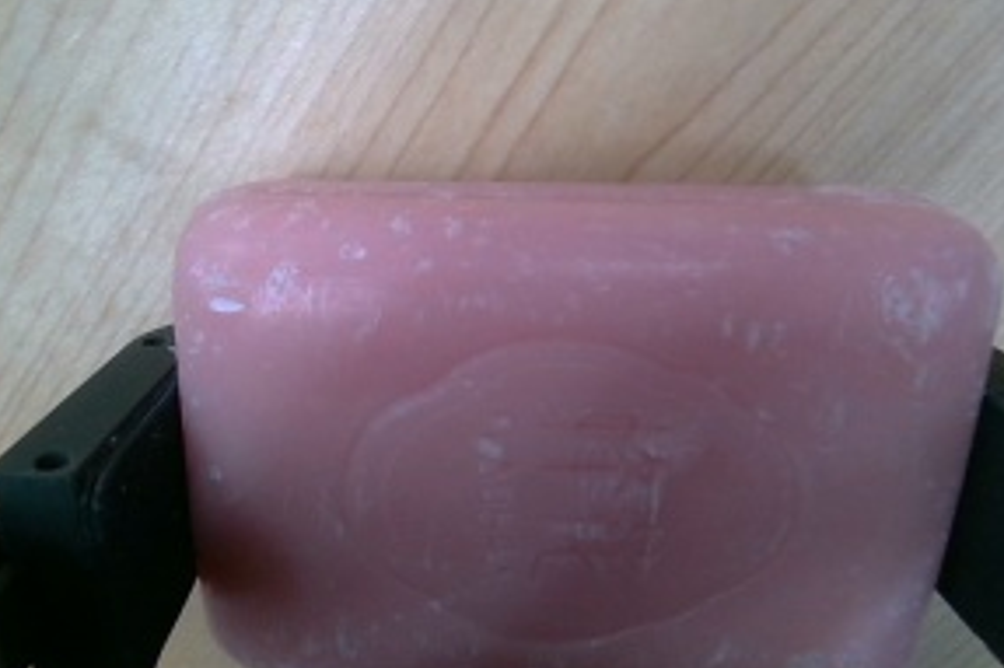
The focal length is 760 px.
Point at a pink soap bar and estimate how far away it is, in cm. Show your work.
Position in the image: (582, 407)
Edges: (187, 427), (967, 445)
Span in pixels = √((967 − 187)² + (445 − 427)²) = 780 px
Actual span ≈ 7.5 cm
Depth = focal length × actual span / span in pixels = 760 × 7.5 / 780 = 7.3 cm
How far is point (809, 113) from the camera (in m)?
0.090
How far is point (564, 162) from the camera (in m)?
0.093
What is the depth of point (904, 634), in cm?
7.7
